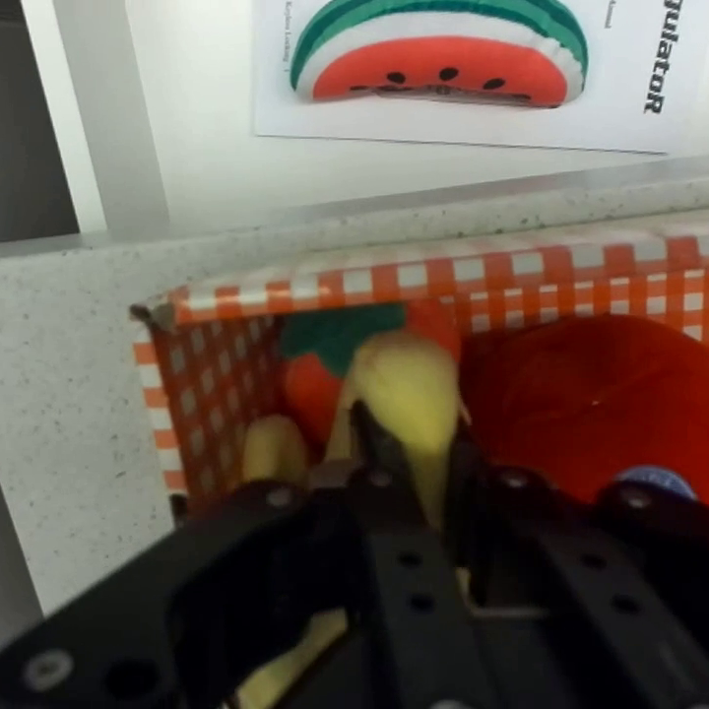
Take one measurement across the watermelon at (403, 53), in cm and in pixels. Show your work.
Physical span: about 13.1 cm
Opposite edges: (293, 53), (587, 53)
Apparent span = 587 - 293 = 294 px
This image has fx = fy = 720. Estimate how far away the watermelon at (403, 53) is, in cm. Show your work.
Distance from the camera = focal length * physical span / apparent span = 720 * 13.1 / 294 = 32.1 cm
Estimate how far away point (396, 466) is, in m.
0.134
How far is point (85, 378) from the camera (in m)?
0.273
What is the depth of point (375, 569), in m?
0.096
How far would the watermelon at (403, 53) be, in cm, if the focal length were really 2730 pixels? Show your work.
Distance from the camera = focal length * physical span / apparent span = 2730 * 13.1 / 294 = 121.6 cm
